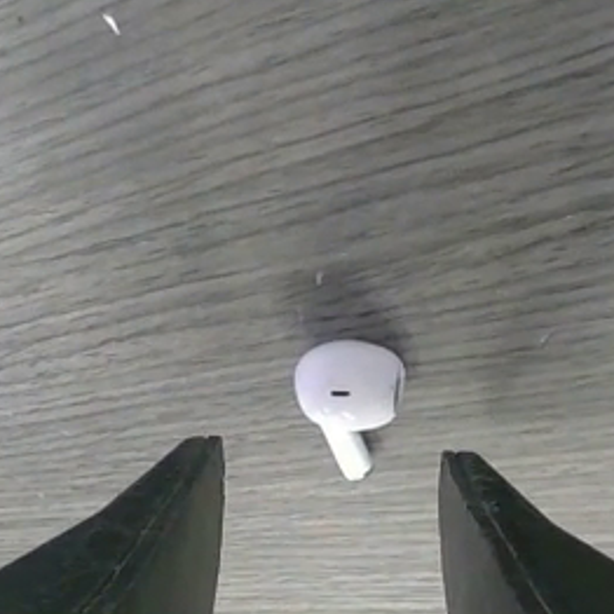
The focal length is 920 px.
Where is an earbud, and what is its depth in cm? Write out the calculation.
Position in the image: (350, 380)
Endpoints: (297, 382), (388, 424)
Size in the image = √((388 - 297)² + (424 - 382)²) = 100 px
Physical size ≈ 1.7 cm
Distance from the camera = focal length · physical size / size in the image = 920 · 1.7 / 100 = 15.6 cm
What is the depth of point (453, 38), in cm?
12.0
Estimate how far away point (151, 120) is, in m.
0.143
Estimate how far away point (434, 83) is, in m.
0.125
